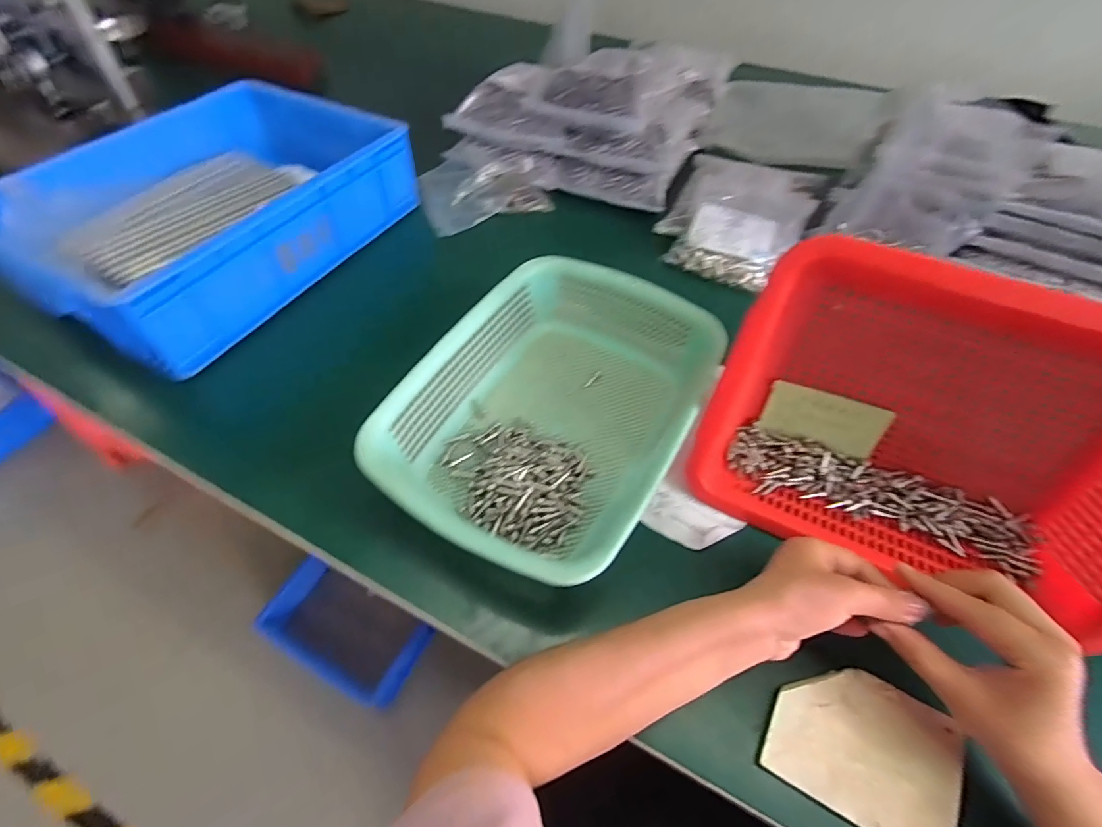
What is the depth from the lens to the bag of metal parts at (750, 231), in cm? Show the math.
Opposite edges: (677, 197), (801, 238)
Real size parallel to the image plane ~ 18.2 cm
Apparent size = sqrt((801 - 677)**2 + (238 - 197)**2) = 131 px
Focal length ~ 480 px
Distance = focal length * real size / apparent size = 480 * 18.2 / 131 = 66.7 cm
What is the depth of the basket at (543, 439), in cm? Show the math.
Opposite edges: (618, 271), (457, 546)
Real size parallel to the image plane ~ 29.5 cm
Apparent size = sqrt((618 - 457)**2 + (546 - 271)**2) = 319 px
Distance = focal length * real size / apparent size = 480 * 29.5 / 319 = 44.4 cm
